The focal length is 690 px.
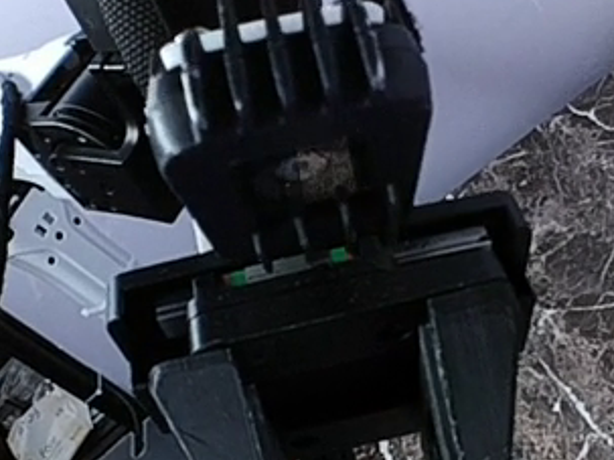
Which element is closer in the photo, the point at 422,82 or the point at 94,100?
the point at 422,82

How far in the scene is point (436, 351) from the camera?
0.139 meters

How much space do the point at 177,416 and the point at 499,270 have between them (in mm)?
74

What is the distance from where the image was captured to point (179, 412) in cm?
13.7

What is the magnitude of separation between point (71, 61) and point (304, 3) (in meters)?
0.227

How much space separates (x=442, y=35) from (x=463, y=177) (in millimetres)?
165

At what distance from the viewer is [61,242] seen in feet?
1.577

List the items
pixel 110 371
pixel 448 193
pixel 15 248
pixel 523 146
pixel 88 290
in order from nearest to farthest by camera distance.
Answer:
pixel 15 248 < pixel 88 290 < pixel 523 146 < pixel 448 193 < pixel 110 371

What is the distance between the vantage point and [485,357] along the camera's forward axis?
137 mm

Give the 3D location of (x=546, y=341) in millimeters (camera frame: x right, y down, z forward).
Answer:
(187, 85, 516)

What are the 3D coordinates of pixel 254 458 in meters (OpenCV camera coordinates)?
(-0.011, 0.045, 0.131)

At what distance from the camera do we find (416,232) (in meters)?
0.158

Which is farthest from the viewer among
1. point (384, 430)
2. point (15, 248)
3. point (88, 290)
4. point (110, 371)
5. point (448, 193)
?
point (110, 371)

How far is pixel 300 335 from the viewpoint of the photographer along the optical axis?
0.477 feet

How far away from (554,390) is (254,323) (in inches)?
15.76

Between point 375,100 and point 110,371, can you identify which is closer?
point 375,100

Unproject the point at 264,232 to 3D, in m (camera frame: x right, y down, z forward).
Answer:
(-0.007, 0.000, 0.111)

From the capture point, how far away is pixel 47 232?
18.67 inches

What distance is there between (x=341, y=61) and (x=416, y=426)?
133 mm

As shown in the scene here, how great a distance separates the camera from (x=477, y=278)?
144mm

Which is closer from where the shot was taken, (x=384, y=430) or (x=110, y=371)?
(x=384, y=430)

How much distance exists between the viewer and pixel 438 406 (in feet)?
0.444

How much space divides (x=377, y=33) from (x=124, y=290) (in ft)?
0.330
